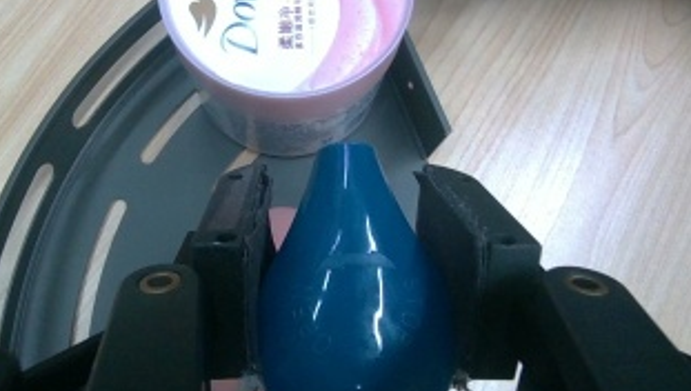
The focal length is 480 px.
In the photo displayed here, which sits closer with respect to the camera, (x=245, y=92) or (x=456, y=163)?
(x=245, y=92)

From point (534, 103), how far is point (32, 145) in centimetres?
23.9

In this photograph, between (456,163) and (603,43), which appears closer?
(456,163)

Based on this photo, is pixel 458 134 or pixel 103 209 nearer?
pixel 103 209

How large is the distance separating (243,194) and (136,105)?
0.559 ft

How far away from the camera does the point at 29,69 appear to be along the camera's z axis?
9.18 inches

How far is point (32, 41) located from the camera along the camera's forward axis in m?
0.24

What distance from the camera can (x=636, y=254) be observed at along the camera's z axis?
0.807 ft

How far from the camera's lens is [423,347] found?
0.08m

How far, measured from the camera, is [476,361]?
8.4 cm

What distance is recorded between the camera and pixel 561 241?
0.24 meters

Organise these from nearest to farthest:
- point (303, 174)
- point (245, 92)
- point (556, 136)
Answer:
point (245, 92)
point (303, 174)
point (556, 136)

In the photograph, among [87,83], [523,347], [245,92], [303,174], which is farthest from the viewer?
[303,174]

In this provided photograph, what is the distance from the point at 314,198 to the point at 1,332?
185 millimetres

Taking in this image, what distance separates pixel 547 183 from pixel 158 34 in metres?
0.21

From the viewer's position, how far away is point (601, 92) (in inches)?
10.41

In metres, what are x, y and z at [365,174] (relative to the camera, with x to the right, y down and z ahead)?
(0.004, -0.004, 0.095)

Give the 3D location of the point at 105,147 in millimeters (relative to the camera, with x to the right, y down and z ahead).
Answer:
(-118, -23, 226)

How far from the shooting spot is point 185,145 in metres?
0.23

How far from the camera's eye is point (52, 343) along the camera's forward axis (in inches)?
8.07

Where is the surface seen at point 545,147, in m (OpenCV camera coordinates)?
(0.100, -0.024, 0.253)

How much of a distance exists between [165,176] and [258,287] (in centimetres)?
15.9

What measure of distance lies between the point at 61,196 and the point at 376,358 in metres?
0.20
